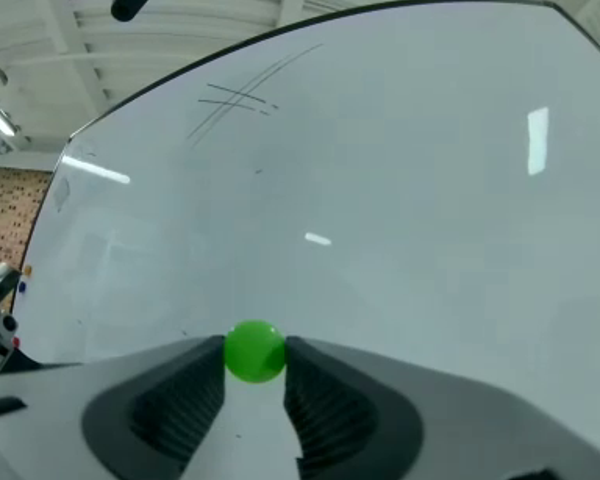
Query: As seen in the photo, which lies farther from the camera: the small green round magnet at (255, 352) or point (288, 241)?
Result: point (288, 241)
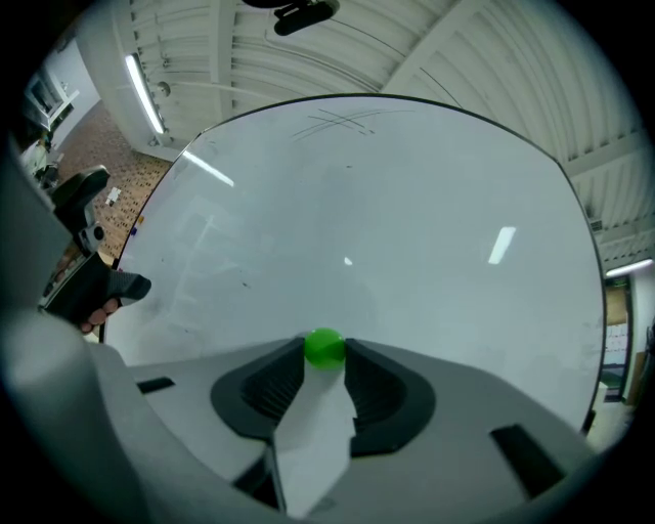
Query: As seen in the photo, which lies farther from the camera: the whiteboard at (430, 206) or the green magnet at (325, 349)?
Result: the whiteboard
